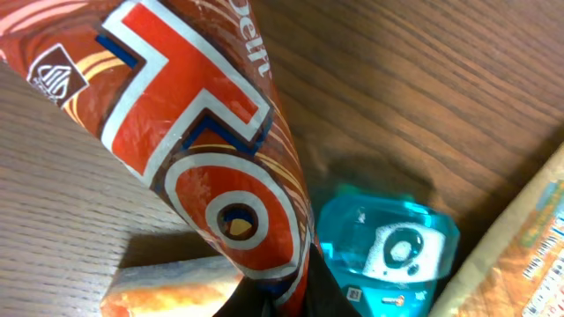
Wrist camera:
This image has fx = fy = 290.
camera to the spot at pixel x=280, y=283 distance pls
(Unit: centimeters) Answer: about 7 centimeters
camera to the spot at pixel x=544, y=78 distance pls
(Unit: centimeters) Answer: about 19 centimeters
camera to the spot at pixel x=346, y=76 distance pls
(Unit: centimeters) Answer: about 15 centimeters
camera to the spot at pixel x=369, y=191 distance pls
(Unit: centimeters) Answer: about 17 centimeters
